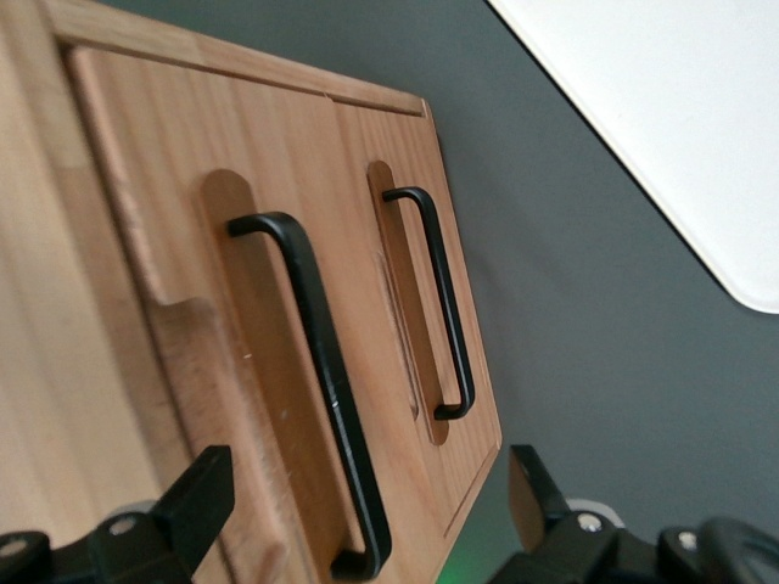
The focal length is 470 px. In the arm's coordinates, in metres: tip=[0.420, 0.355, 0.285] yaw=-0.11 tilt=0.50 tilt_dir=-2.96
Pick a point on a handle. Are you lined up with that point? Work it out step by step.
Handle: at (353, 565)
Where the gripper would land: (546, 268)
Gap right in the image ≈ -0.027 m
Gap up in the image ≈ -0.083 m
Image right, in the arm's axes = (cos(yaw), sin(yaw)) = (cos(-0.11), sin(-0.11)) = (0.994, -0.110)
Image up, in the arm's axes = (-sin(yaw), cos(yaw)) = (0.110, 0.994)
Move = gap right × image right + gap up × image up = -0.027 × (0.994, -0.110) + (-0.083) × (0.110, 0.994) = (-0.036, -0.080) m
Target = tip + move = (0.420, 0.355) + (-0.036, -0.080) = (0.384, 0.275) m
Distance to move = √((-0.036)² + (-0.080)²) = 0.088 m
Lined up (within 0.02 m)? 0.088 ≥ 0.02, so no
